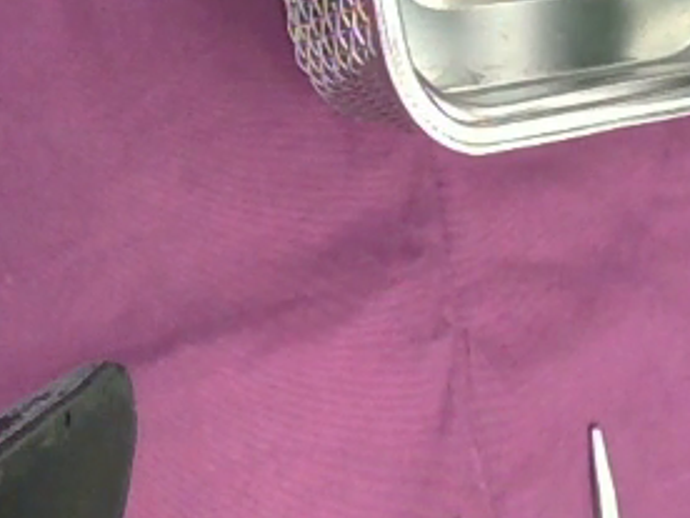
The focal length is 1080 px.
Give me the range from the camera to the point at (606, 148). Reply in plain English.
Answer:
From the lens, the point at (606, 148) is about 34.9 centimeters away.
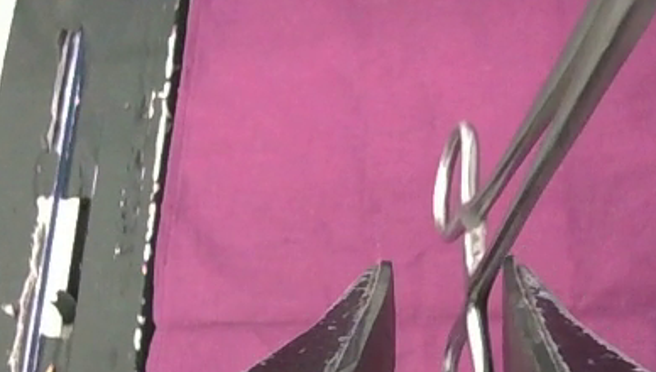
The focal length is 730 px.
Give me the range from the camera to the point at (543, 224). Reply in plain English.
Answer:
From the lens, the point at (543, 224) is about 28.1 centimeters away.
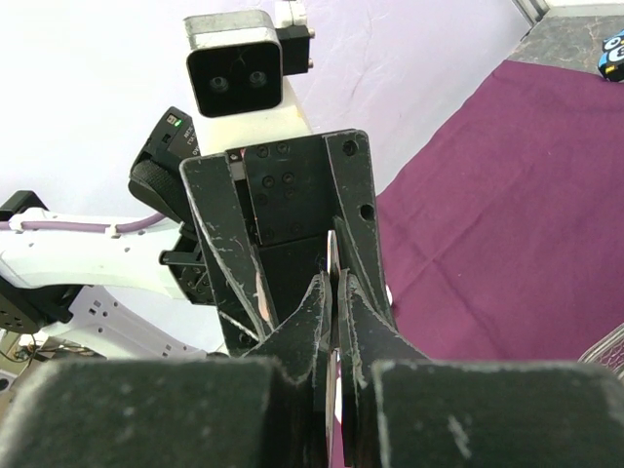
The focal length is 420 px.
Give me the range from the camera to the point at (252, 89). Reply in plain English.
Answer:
From the lens, the point at (252, 89) is about 20.3 centimeters away.
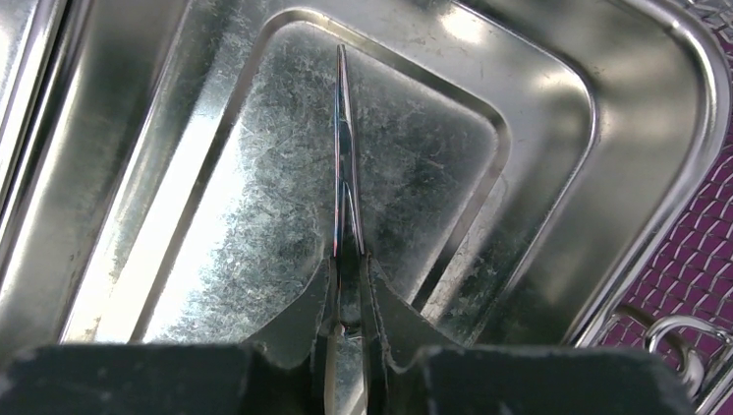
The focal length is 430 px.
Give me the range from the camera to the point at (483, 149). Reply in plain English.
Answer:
From the lens, the point at (483, 149) is about 15.2 centimeters away.
